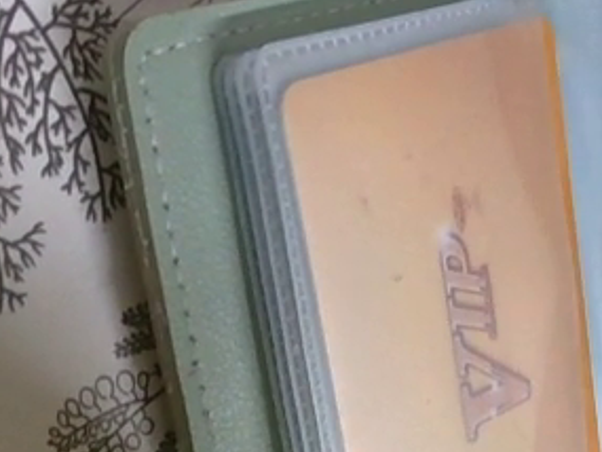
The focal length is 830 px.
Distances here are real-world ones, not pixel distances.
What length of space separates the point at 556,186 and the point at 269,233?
2.13 inches

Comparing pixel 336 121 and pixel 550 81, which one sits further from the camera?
pixel 550 81

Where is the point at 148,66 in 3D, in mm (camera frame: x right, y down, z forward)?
(-16, -16, 84)

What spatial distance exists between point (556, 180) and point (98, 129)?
0.070 m

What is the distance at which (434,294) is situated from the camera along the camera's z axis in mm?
104

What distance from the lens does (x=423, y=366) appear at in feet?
0.338

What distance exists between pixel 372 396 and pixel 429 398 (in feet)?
0.033

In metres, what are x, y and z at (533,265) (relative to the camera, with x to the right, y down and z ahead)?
(0.032, 0.006, 0.120)

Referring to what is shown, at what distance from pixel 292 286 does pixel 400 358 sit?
0.019 m

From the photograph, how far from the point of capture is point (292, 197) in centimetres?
8.9

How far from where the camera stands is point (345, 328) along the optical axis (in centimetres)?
9.4

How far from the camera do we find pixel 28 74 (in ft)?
0.261

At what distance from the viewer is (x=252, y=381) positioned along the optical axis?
0.091 meters

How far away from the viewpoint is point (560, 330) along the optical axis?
0.124 m

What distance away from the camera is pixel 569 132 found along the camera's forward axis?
5.03 inches

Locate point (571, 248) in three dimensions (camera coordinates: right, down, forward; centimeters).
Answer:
(3.9, 0.3, 12.7)

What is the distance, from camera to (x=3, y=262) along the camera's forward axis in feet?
0.257

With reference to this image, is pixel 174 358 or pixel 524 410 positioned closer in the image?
pixel 174 358

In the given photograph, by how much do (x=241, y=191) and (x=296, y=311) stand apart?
0.56 inches

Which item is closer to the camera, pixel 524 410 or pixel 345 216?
pixel 345 216
